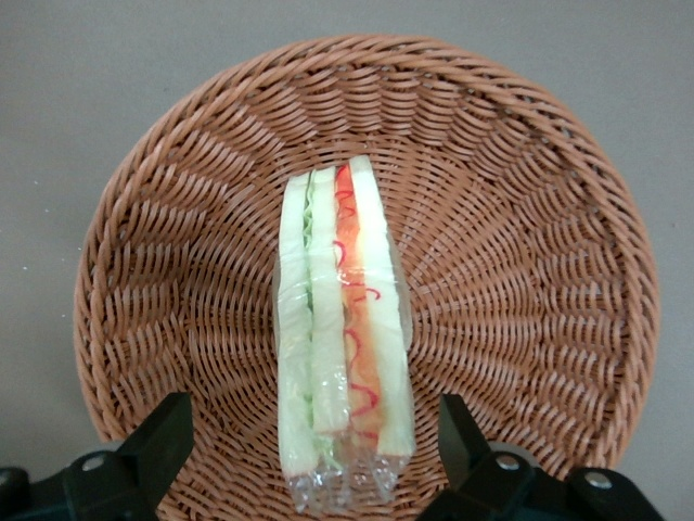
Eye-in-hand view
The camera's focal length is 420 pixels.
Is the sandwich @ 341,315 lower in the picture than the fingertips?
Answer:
No.
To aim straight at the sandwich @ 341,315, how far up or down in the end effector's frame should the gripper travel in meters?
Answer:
Up by 0.033 metres.
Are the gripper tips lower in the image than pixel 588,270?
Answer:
Yes.
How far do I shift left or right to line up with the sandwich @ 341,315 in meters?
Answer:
Right by 0.009 metres.
